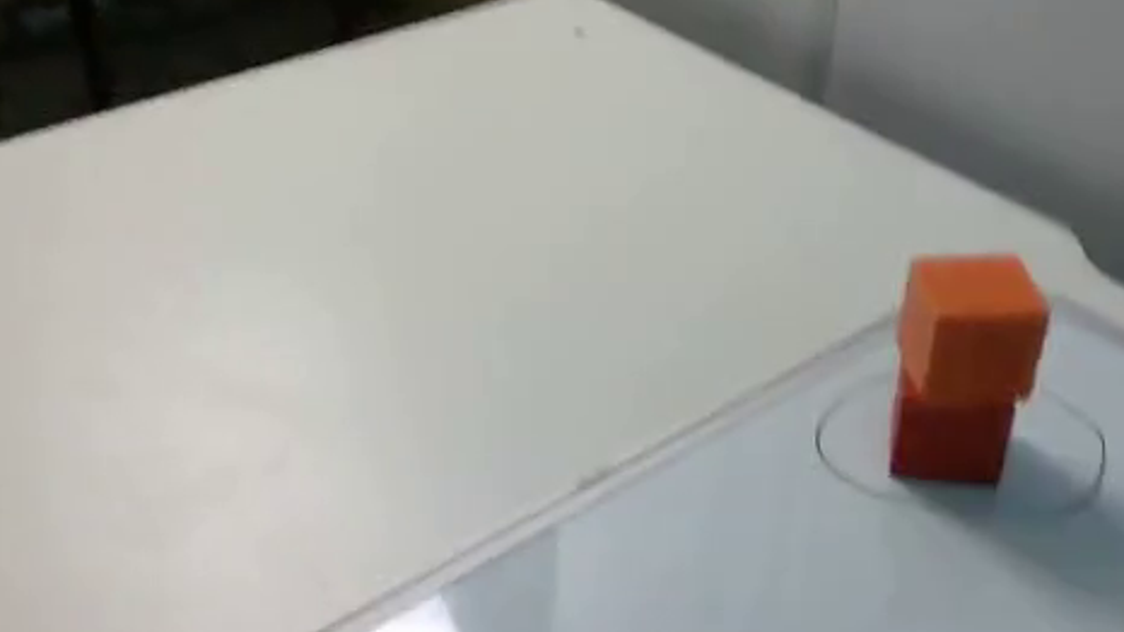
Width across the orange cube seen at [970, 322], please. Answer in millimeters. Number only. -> 64
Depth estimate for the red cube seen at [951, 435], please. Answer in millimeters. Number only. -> 657
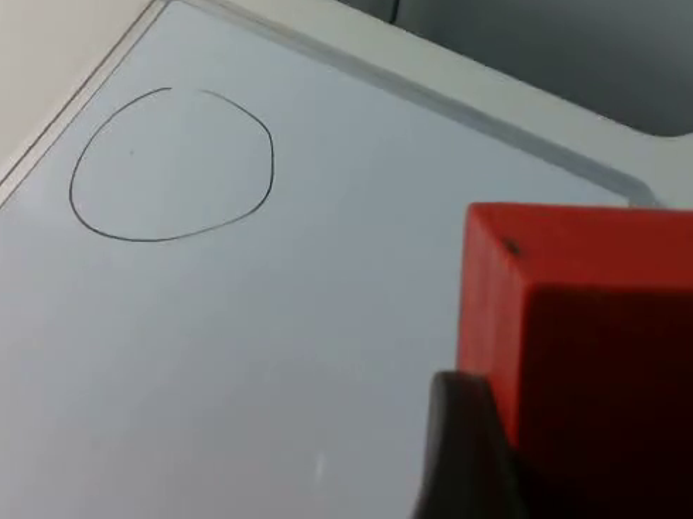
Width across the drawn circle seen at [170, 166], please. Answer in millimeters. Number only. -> 130
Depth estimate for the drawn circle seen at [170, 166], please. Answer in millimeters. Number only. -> 576
